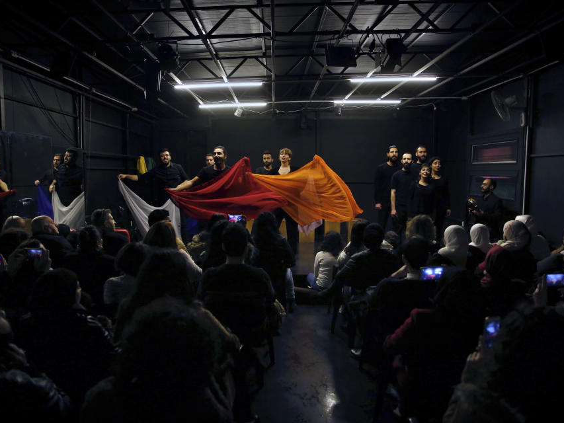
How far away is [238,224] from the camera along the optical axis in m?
2.32

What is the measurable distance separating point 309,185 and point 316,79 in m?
3.21

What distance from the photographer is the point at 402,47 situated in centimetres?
526

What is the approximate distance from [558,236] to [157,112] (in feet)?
33.3

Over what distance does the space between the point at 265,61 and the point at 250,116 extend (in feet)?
11.2

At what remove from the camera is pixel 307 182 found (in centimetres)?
455

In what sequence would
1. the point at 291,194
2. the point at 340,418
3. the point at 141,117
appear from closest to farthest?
1. the point at 340,418
2. the point at 291,194
3. the point at 141,117

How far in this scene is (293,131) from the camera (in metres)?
11.0

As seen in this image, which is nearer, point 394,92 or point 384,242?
point 384,242

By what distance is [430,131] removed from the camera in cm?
1063

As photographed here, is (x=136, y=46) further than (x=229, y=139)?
No

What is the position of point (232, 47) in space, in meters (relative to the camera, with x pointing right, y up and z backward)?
(-0.96, 3.18, -6.90)

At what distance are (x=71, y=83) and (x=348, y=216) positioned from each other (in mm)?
5268

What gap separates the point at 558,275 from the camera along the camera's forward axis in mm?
2203

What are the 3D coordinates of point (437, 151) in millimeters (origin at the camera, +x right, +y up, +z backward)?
(4551, 1772, -10418)

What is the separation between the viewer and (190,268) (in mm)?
2591

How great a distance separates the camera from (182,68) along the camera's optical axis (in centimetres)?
763

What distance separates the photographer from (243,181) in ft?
14.9

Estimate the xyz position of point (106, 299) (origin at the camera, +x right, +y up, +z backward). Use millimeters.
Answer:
(-1108, -552, -2239)

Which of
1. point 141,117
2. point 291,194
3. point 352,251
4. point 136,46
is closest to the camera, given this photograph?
point 352,251

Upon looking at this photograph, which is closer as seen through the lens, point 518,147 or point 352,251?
point 352,251

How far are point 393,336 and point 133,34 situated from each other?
5.27 metres

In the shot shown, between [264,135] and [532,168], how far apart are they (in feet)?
23.1
